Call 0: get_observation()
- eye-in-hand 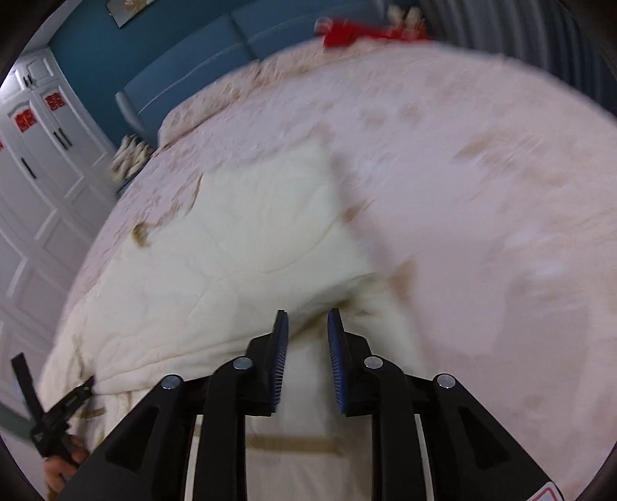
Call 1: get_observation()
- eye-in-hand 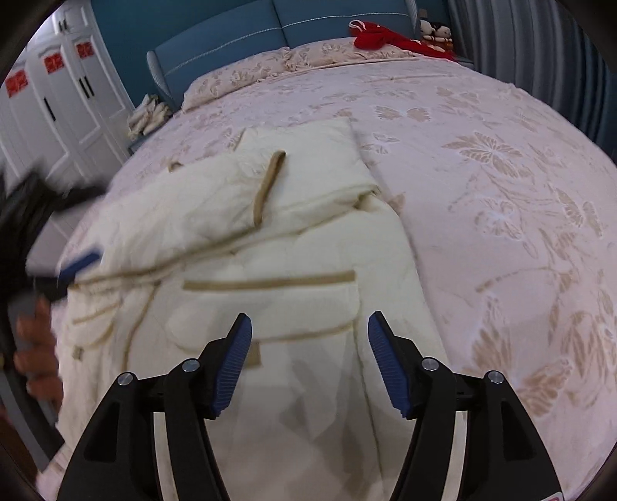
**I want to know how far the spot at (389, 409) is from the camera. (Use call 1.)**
Estimated at 0.102 metres.

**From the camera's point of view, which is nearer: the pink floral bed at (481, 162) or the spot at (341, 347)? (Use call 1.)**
The spot at (341, 347), by the look of it.

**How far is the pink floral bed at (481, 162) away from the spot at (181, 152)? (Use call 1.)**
About 0.680 metres, straight-line.

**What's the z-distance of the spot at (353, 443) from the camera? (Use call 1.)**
The depth is 0.097 metres.

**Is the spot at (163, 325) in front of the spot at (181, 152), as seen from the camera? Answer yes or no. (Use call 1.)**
yes

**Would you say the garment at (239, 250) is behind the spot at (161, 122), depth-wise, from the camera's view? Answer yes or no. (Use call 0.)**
no

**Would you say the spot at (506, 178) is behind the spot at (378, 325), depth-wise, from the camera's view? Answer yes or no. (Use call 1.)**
yes

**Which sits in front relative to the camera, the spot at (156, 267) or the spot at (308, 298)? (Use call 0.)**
The spot at (308, 298) is the nearer one.

